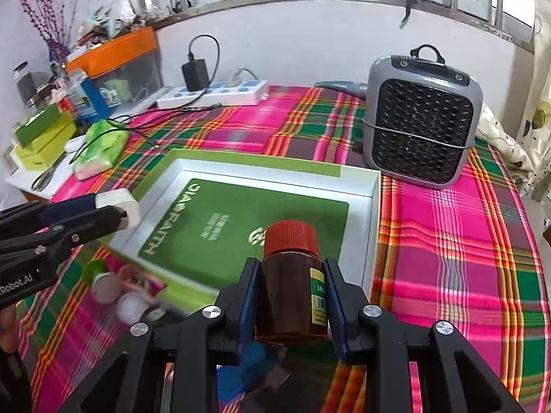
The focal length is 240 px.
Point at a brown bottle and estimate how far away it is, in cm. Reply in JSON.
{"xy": [286, 295], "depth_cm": 9.1}
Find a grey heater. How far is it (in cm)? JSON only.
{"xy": [423, 121], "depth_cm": 18.8}
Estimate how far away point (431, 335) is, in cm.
6.2
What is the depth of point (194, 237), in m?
0.219
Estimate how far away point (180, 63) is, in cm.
58.1
